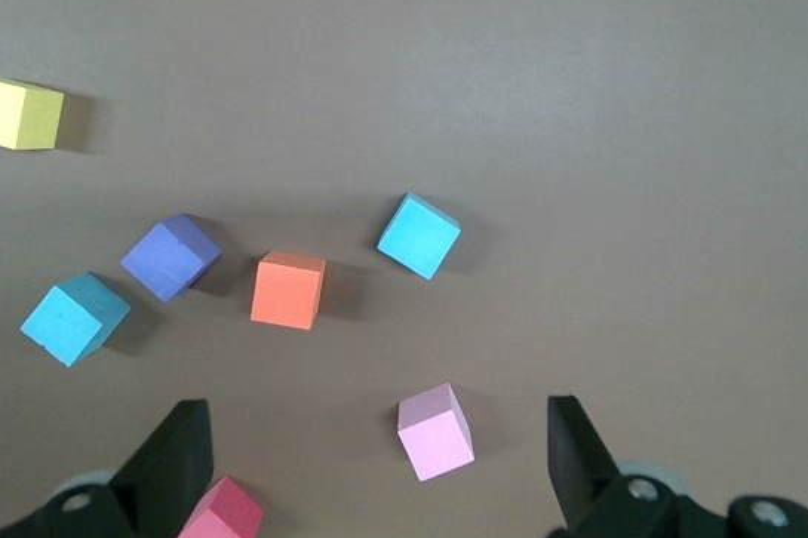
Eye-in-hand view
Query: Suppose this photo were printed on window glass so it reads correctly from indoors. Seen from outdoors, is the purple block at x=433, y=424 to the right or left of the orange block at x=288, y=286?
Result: left
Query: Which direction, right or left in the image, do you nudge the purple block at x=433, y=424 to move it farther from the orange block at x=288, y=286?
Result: right
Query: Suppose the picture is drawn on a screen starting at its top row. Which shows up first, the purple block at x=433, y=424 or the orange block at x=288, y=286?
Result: the orange block
